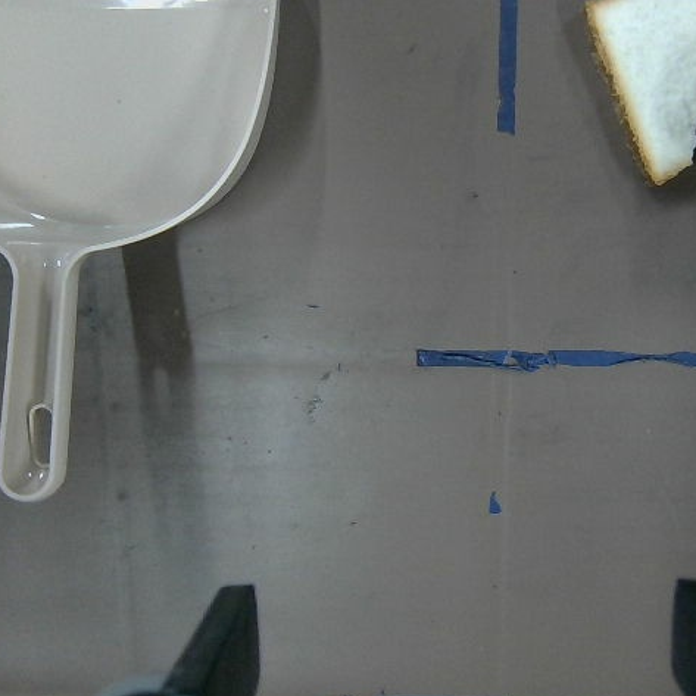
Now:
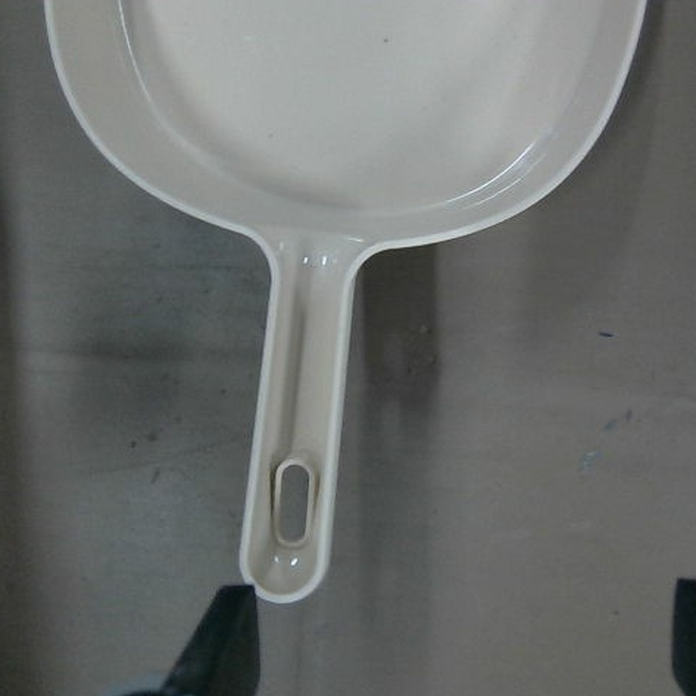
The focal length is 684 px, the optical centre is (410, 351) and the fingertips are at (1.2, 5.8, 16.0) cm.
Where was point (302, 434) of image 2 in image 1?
[49, 387]
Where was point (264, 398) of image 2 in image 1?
[10, 361]
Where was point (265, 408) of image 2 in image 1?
[12, 368]
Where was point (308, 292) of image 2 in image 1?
[51, 287]
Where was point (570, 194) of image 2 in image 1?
[271, 203]
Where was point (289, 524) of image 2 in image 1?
[43, 451]
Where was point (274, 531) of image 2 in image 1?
[32, 457]
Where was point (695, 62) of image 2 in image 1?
[350, 99]
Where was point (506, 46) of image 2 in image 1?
[207, 98]
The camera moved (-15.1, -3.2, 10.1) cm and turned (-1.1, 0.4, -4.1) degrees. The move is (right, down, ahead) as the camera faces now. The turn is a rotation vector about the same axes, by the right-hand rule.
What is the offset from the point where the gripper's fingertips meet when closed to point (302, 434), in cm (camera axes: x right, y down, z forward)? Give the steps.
Same point in image 1: (49, 387)
Lens distortion: small
Corrected for the turn = (49, 387) rotated by (1.1, -0.4, 4.1) degrees = (42, 348)
Parallax in x = 42 - 302 = -260 px
Pixels from centre = 42 - 410 = -368 px
Depth = (focal length * move right - pixels from centre * move ahead) / parallax = (684 * (-15.1) - (-368) * 10.1) / (-260) = (-10328.4 - (-3716.8)) / (-260) = -6611.6 / (-260) = 25.4 cm
Right of the camera = (x - centre x) * depth / focal length = (302 - 410) * 25.4 / 684 = -4.0 cm
Down from the camera = (y - centre y) * depth / focal length = (434 - 351) * 25.4 / 684 = 3.1 cm
From the fingertips = (right, down, depth) - fingertips = (-4.0, 3.1, 25.4) - (1.2, 5.8, 16.0) = (-5.2, -2.7, 9.4) cm
If I closed now, would that point be between the fingertips? no
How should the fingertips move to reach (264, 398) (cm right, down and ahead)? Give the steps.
Same point in image 1: (10, 361)
Lens distortion: small
Corrected for the turn = (10, 361) rotated by (1.1, -0.4, 4.1) degrees = (4, 319)
Parallax in x = 4 - 264 = -260 px
Pixels from centre = 4 - 410 = -406 px
Depth = (focal length * move right - pixels from centre * move ahead) / parallax = (684 * (-15.1) - (-406) * 10.1) / (-260) = (-10328.4 - (-4100.6)) / (-260) = -6227.8 / (-260) = 24.0 cm
Right of the camera = (x - centre x) * depth / focal length = (264 - 410) * 24.0 / 684 = -5.1 cm
Down from the camera = (y - centre y) * depth / focal length = (398 - 351) * 24.0 / 684 = 1.6 cm
From the fingertips = (right, down, depth) - fingertips = (-5.1, 1.6, 24.0) - (1.2, 5.8, 16.0) = (-6.3, -4.2, 8.0) cm
If I closed now, would that point be between the fingertips? no
